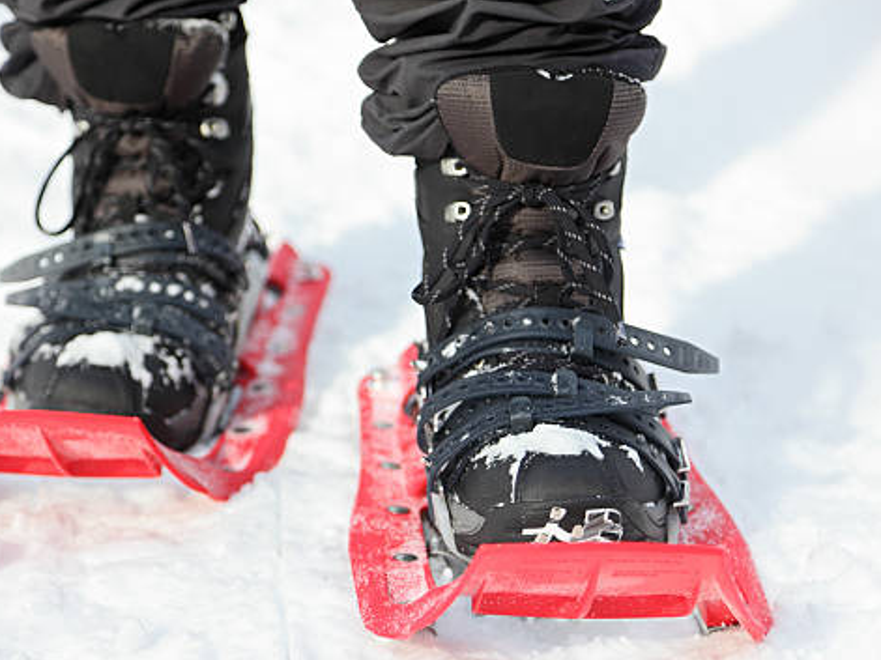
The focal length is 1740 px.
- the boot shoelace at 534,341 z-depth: 78.3 cm
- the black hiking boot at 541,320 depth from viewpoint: 78.0 cm
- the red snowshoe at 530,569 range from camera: 68.9 cm
